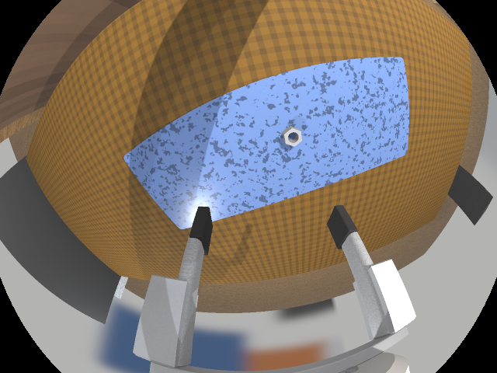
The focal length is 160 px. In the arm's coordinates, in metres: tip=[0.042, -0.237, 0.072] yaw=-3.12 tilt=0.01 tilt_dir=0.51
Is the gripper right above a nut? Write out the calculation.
Nut: at (295, 139)
Where the gripper would land: (258, 138)
Error right in the picture ≈ 0.055 m
Error up in the picture ≈ 0.003 m
Picture right, in the arm's axes = (cos(yaw), sin(yaw)) = (cos(-3.12), sin(-3.12)) = (-1.000, -0.022)
Picture up, in the arm's axes = (-sin(yaw), cos(yaw)) = (0.022, -1.000)
Move = error right · picture right + error up · picture up = 0.055 · (-1.000, -0.022) + 0.003 · (0.022, -1.000) = (-0.055, -0.004) m
New position = tip + move = (0.042, -0.237) + (-0.055, -0.004) = (-0.013, -0.241) m
Distance to move = √((-0.055)² + (-0.004)²) = 0.055 m
Lined up (within 0.02 m)? 0.055 ≥ 0.02, so no
